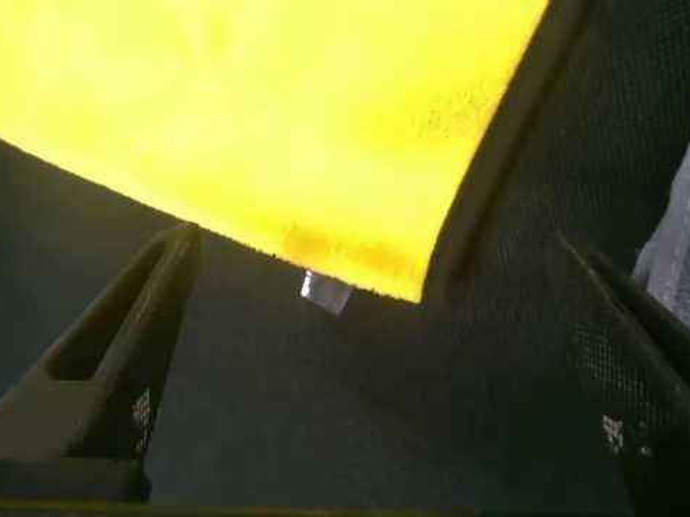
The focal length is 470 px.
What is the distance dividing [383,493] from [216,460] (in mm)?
80

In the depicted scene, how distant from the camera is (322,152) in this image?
5.94 inches

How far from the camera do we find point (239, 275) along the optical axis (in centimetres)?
18.3

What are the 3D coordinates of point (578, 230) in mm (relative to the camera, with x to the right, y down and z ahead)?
(73, -9, 148)

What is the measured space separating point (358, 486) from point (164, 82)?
0.583 ft

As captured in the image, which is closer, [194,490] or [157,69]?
[157,69]

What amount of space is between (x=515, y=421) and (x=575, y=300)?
83 millimetres

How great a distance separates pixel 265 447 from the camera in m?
0.208

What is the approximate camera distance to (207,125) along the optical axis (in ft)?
0.513

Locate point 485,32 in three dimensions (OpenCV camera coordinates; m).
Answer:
(0.039, -0.063, 0.131)

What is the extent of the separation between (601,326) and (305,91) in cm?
10.6

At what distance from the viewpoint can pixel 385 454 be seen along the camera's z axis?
0.192 meters

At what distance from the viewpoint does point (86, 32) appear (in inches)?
6.20

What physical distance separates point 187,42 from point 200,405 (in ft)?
0.495

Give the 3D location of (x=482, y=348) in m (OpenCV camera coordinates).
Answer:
(0.049, 0.032, 0.168)

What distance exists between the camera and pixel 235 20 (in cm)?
14.5

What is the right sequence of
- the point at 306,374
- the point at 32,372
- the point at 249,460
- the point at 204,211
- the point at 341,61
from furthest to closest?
1. the point at 249,460
2. the point at 306,374
3. the point at 204,211
4. the point at 341,61
5. the point at 32,372

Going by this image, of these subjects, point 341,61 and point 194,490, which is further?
point 194,490

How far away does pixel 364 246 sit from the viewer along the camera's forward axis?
0.156 metres

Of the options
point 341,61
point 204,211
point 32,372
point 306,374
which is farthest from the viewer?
point 306,374

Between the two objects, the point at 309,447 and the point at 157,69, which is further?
the point at 309,447

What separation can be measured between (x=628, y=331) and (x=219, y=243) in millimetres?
140

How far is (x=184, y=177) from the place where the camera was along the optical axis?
163 millimetres
